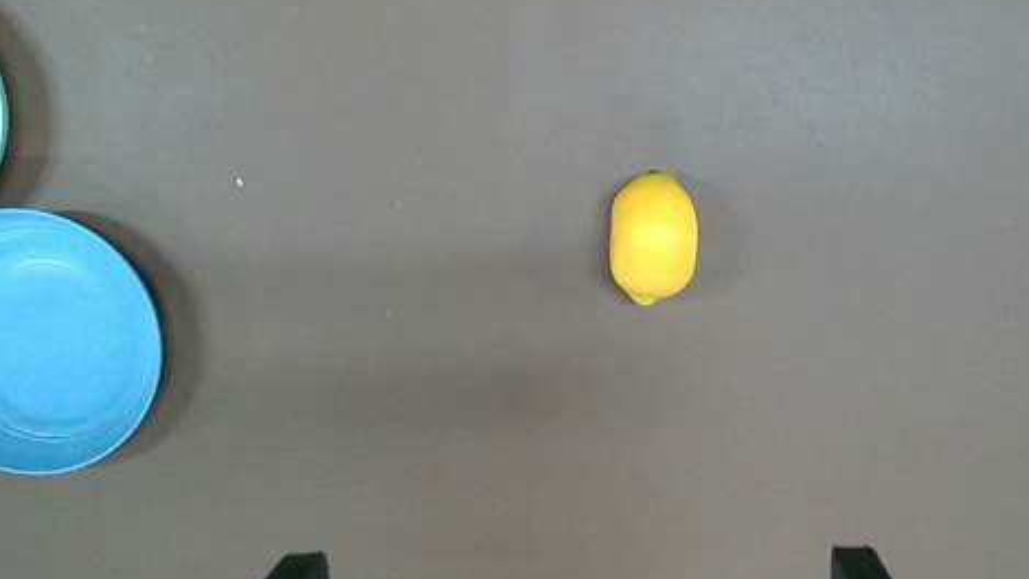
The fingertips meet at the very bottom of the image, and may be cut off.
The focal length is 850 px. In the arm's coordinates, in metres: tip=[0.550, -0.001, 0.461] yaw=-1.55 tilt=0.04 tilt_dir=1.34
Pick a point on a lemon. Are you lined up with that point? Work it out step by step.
Lemon: pixel (654, 242)
Spot straight below the gripper: (636, 279)
Error right in the image ≈ 0.013 m
Error up in the image ≈ 0.026 m
Image right, in the arm's axes = (cos(yaw), sin(yaw)) = (cos(-1.55), sin(-1.55)) = (0.021, -1.000)
Image up, in the arm's axes = (-sin(yaw), cos(yaw)) = (1.000, 0.021)
Move = error right · image right + error up · image up = 0.013 · (0.021, -1.000) + 0.026 · (1.000, 0.021) = (0.026, -0.012) m
New position = tip + move = (0.550, -0.001) + (0.026, -0.012) = (0.576, -0.013) m
Distance to move = √(0.026² + (-0.012)²) = 0.029 m
Lined up (within 0.02 m)? 0.029 ≥ 0.02, so no
